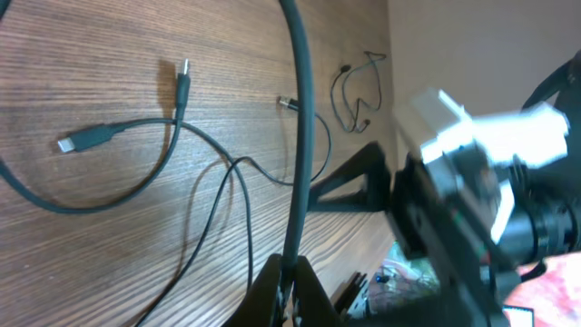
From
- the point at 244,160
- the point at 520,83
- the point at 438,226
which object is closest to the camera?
the point at 438,226

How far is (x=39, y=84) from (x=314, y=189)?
0.615 ft

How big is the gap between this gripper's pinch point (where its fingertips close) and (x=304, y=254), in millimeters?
346

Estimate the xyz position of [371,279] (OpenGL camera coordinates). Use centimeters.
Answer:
(18.6, -26.5, -67.8)

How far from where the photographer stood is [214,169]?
285 mm

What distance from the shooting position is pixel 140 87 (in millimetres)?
223

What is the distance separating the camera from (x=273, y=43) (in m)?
0.369

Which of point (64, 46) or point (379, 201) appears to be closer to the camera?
point (64, 46)

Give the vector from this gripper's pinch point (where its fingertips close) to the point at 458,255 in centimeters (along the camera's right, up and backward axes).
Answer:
(8.8, -1.4, -5.6)

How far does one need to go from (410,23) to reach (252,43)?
661 millimetres

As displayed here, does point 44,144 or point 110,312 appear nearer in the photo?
point 44,144

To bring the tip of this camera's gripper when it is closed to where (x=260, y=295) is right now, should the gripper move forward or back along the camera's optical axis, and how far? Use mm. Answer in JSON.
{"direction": "back", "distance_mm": 30}

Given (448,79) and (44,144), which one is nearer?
(44,144)

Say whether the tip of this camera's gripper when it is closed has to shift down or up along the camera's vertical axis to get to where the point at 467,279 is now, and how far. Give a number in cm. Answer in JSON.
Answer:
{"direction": "down", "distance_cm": 2.2}

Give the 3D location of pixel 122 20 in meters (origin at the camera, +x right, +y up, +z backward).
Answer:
(-0.123, 0.105, -0.212)

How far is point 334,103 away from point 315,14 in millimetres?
145

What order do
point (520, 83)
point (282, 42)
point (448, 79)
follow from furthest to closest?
point (448, 79), point (520, 83), point (282, 42)

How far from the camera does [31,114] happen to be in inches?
6.61

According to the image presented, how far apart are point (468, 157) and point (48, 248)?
0.780 feet

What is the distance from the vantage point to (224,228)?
0.294m

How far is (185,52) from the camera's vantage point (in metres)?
0.259

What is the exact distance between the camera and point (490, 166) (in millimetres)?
143

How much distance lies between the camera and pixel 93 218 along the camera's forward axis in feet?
0.638

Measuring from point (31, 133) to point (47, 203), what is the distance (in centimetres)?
4.2

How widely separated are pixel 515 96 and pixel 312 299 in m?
0.867

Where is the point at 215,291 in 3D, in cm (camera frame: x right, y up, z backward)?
(-7.3, -12.2, -28.3)

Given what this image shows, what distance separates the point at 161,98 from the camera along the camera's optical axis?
0.237 m
